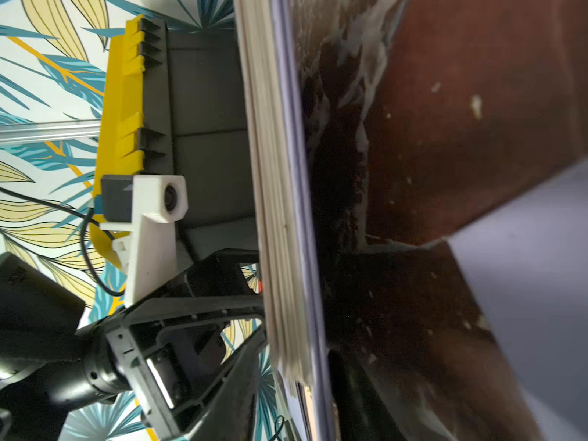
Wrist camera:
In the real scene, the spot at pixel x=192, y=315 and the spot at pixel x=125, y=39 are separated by 38.7 centimeters, point to point.
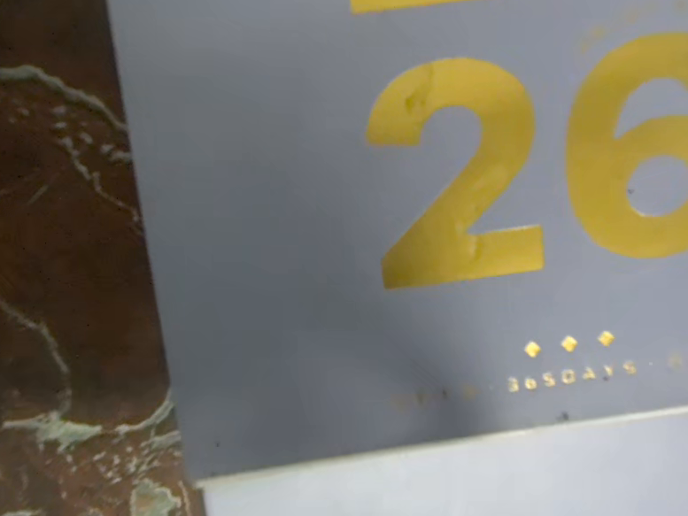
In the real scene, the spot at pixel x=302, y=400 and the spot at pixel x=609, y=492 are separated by 7.6 centimeters, point to point.
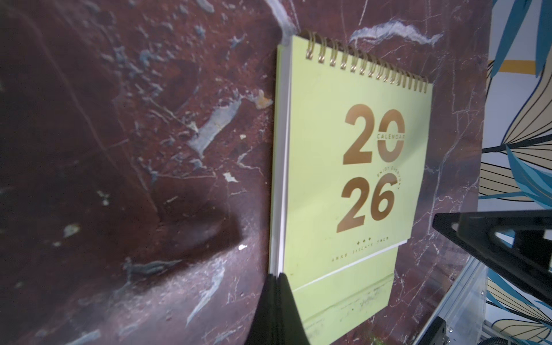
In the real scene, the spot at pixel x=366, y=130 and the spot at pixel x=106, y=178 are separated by 14.8 centimeters, point to point.
